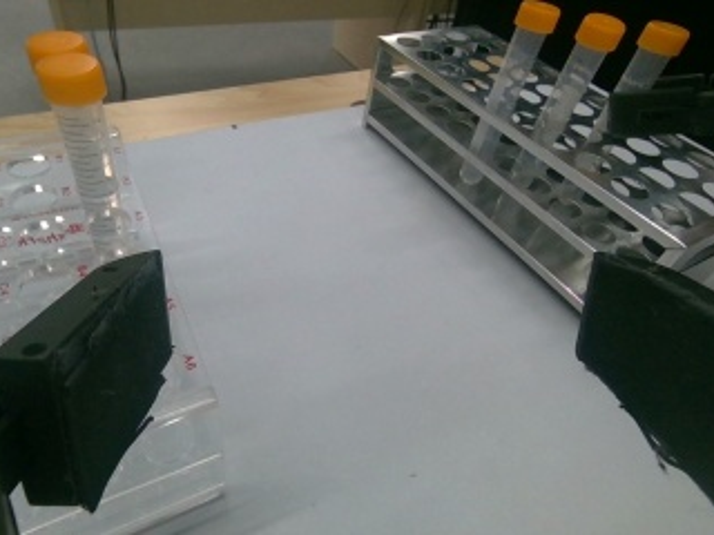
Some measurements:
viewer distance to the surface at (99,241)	0.17 m.
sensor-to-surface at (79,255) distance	0.17 m.
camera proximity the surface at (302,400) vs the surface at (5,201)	The surface at (5,201).
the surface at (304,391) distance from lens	0.22 m.
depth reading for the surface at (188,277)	0.26 m.
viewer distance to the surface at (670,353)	0.08 m.
